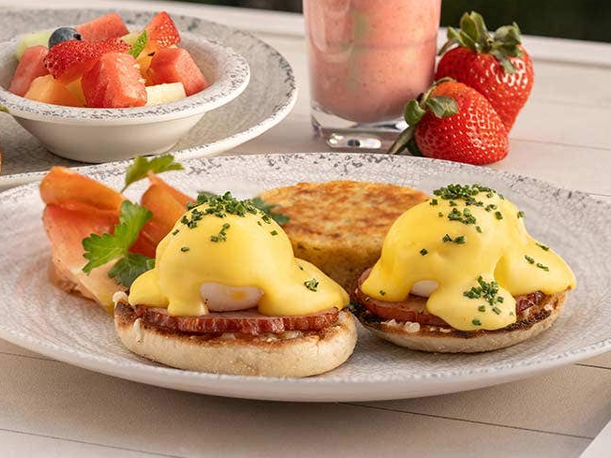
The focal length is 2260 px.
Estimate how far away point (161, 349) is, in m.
0.73
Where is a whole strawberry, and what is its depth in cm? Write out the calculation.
Location: (453, 125)
Edge pixels: (405, 115), (508, 137)
Apparent span = √((508 - 405)² + (137 - 115)²) = 105 px
True span ≈ 4.4 cm
Depth = focal length × true span / apparent span = 2260 × 4.4 / 105 = 94.7 cm
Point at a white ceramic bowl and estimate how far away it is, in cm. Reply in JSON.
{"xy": [116, 121], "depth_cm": 89.5}
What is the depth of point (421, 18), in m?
0.97
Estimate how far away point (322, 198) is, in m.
0.82
